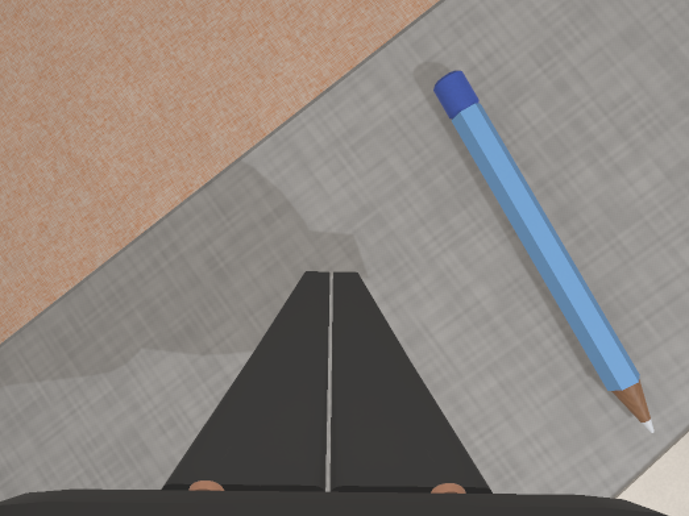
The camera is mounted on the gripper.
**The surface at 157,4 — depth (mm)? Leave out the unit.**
931

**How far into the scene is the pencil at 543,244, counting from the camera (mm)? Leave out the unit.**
154

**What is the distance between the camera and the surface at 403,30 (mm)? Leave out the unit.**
172

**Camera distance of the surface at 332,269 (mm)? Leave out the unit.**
172

